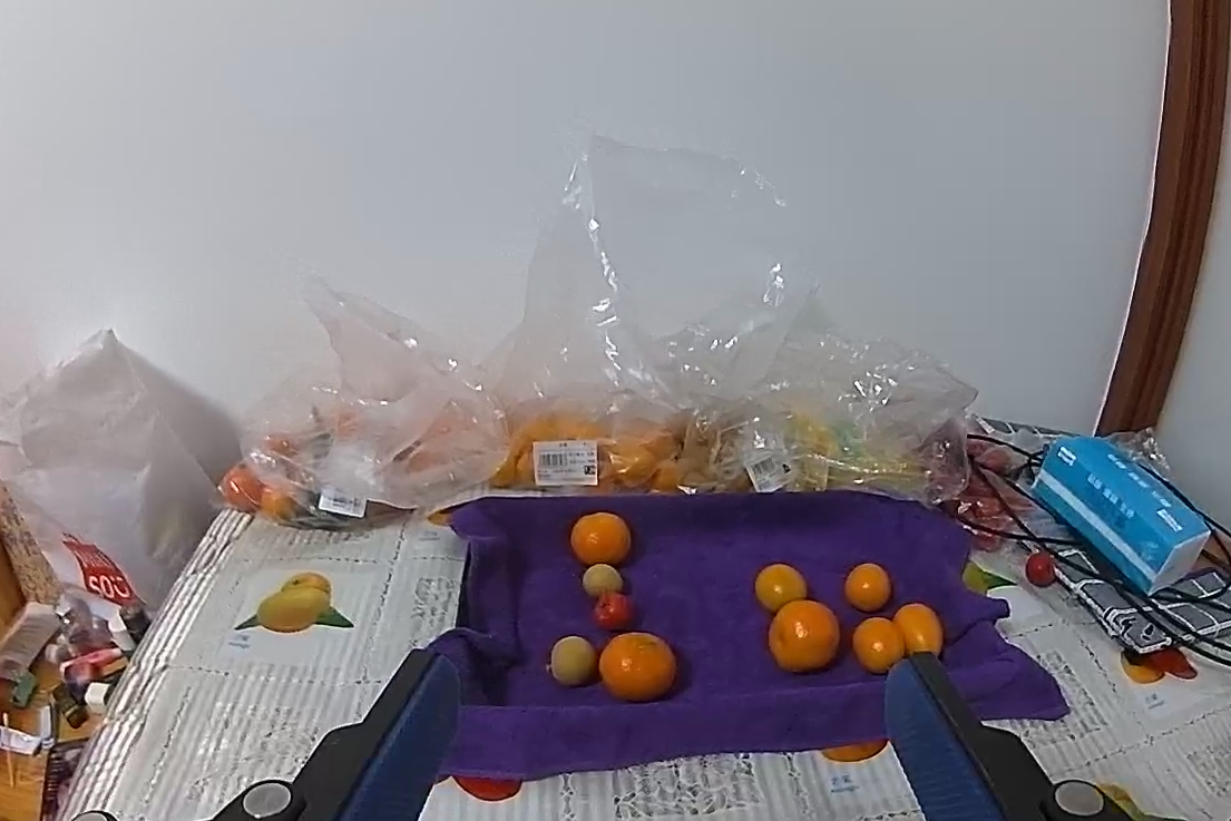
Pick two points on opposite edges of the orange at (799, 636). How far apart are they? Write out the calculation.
Real span: about 4.3 cm
Edge pixels: (768, 636), (840, 636)
Span in pixels = 840 - 768 = 72 px
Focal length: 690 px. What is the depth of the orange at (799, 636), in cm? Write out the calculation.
Depth = focal length * real span / span in pixels = 690 * 4.3 / 72 = 41.2 cm
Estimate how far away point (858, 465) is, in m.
0.517
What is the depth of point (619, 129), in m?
0.523
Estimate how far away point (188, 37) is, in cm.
39.8
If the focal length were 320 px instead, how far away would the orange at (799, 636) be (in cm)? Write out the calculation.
Depth = focal length * real span / span in pixels = 320 * 4.3 / 72 = 19.1 cm
